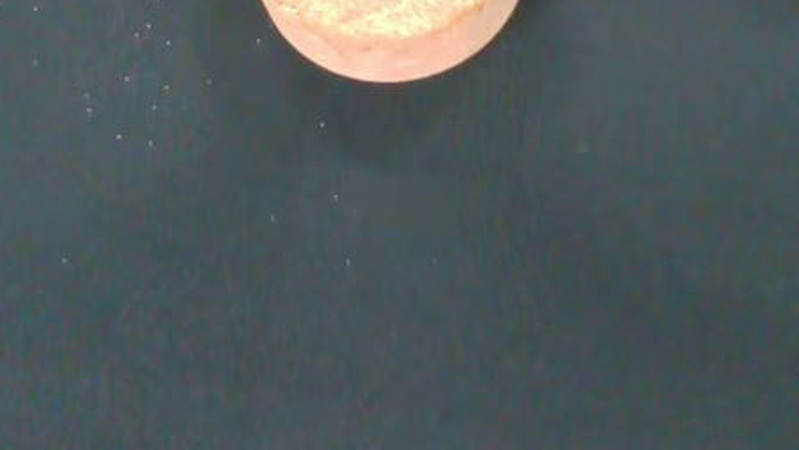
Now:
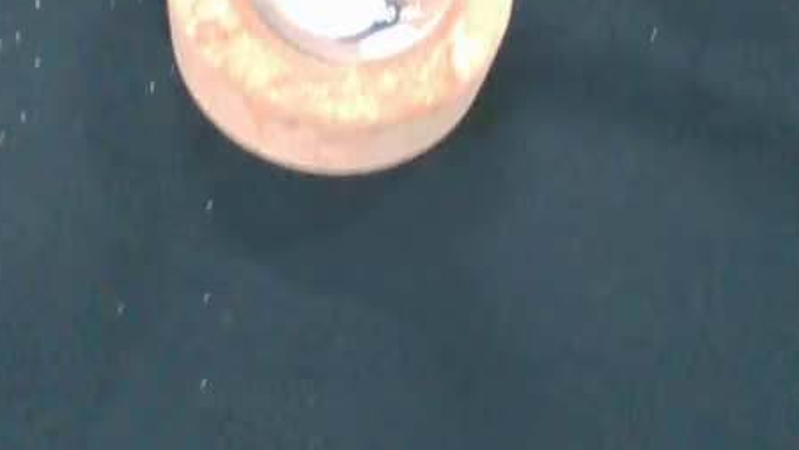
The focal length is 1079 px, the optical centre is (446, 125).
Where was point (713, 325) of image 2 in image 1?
[765, 136]
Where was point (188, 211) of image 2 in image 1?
[307, 135]
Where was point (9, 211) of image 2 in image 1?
[173, 163]
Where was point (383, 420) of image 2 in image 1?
[493, 267]
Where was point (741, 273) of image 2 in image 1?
[786, 86]
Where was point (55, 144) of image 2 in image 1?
[195, 104]
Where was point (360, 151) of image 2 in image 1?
[429, 57]
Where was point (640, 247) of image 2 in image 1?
[690, 83]
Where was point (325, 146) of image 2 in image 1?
[399, 59]
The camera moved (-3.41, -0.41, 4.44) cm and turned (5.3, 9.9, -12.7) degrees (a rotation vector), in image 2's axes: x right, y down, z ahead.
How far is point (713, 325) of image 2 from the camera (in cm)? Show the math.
Match in image 1: (765, 136)
Lens distortion: small
Corrected for the turn = (765, 136) rotated by (-5.3, -9.9, 12.7) degrees = (553, 281)
Shift in x = 553 - 713 = -160 px
Pixels from centre = 553 - 446 = 107 px
Depth = (focal length * move right - pixels from centre * move ahead) / shift = (1079 * (-3.41) - 107 * 4.44) / (-160) = (-3679.39 - 475.08) / (-160) = -4154.47 / (-160) = 26.0 cm
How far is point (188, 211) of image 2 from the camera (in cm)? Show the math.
Match in image 1: (307, 135)
Lens distortion: small
Corrected for the turn = (307, 135) rotated by (-5.3, -9.9, 12.7) degrees = (102, 183)
Shift in x = 102 - 188 = -86 px
Pixels from centre = 102 - 446 = -344 px
Depth = (focal length * move right - pixels from centre * move ahead) / shift = (1079 * (-3.41) - (-344) * 4.44) / (-86) = (-3679.39 - (-1527.36)) / (-86) = -2152.03 / (-86) = 25.0 cm
